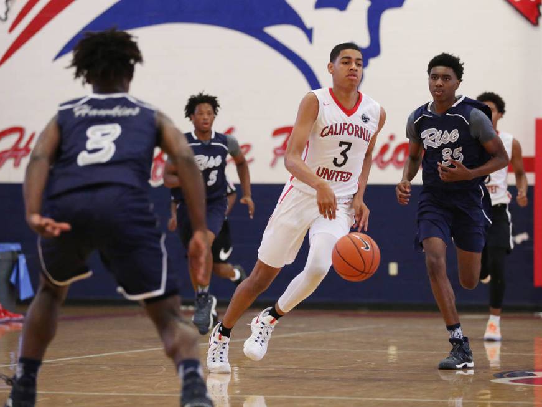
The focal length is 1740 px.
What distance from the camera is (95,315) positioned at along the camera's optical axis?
2238cm

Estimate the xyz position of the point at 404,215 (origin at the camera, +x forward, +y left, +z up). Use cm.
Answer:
(2373, -182, -17)

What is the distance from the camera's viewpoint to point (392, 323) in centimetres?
2020

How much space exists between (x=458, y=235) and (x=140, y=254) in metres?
5.80

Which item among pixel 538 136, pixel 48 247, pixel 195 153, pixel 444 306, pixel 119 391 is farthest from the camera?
pixel 538 136

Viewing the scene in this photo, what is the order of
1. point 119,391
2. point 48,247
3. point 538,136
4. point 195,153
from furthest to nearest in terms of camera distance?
point 538,136, point 195,153, point 119,391, point 48,247

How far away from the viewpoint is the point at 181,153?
23.7 ft

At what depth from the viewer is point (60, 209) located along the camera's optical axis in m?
7.08

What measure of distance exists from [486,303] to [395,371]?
12.0 metres

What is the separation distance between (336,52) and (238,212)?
42.6 feet

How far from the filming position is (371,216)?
23863mm

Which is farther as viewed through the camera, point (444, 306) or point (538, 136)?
point (538, 136)

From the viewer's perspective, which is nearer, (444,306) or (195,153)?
(444,306)

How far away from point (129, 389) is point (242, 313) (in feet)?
5.29

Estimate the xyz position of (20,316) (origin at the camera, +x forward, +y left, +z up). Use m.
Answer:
(20.61, 2.98, -1.34)

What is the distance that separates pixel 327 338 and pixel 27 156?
32.8ft

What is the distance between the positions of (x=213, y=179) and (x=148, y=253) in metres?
10.5

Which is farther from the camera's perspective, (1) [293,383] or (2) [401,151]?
(2) [401,151]

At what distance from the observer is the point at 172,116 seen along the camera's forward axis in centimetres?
2476

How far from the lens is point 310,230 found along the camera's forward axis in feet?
37.2

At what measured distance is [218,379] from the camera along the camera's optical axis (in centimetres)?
1066

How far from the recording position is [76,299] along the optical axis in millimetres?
25342

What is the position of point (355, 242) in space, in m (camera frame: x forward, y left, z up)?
(11.22, -0.54, -0.25)
